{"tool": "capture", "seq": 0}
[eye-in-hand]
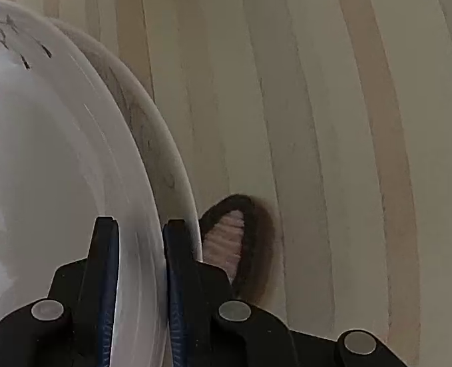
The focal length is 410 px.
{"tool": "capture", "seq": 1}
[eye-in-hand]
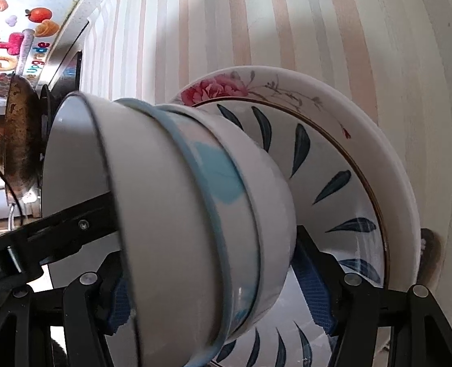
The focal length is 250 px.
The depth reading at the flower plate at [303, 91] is 0.103 m.
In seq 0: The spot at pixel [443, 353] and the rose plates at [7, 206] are 0.188 m apart.
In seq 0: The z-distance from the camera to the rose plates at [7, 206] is 0.166 m.
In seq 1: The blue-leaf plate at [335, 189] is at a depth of 0.106 m.
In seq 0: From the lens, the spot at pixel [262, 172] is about 0.141 m away.
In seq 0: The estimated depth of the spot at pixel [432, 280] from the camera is 0.124 m.
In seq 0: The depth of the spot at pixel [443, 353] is 0.122 m.
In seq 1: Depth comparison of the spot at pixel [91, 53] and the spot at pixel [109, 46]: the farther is the spot at pixel [91, 53].
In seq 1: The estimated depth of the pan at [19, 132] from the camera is 0.328 m.
